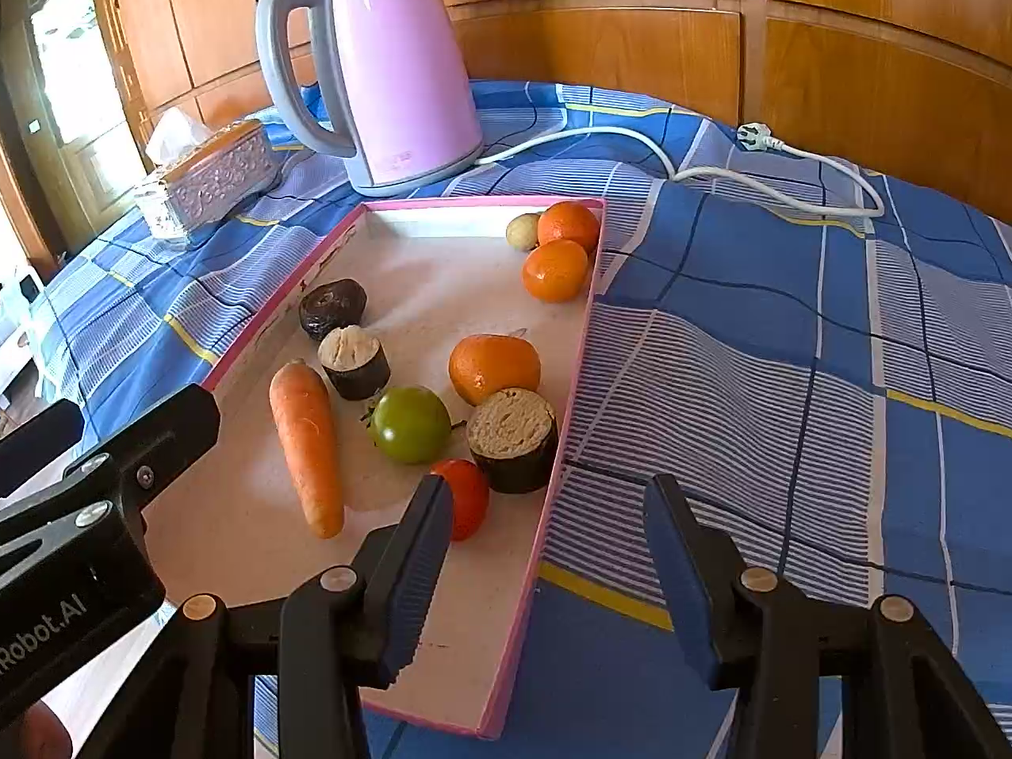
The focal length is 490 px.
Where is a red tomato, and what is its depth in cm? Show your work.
Location: (467, 496)
Edge pixels: (453, 458), (476, 532)
Apparent size = √((476 - 453)² + (532 - 458)²) = 77 px
True size ≈ 2.9 cm
Depth = focal length × true size / apparent size = 490 × 2.9 / 77 = 18.5 cm
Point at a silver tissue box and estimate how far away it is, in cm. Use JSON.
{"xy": [209, 174], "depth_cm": 44.4}
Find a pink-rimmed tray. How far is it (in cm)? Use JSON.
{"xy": [505, 568], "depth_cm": 16.8}
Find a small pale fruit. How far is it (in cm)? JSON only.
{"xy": [523, 230], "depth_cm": 31.0}
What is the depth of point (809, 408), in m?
0.213
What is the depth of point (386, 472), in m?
0.203
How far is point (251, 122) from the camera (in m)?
0.489
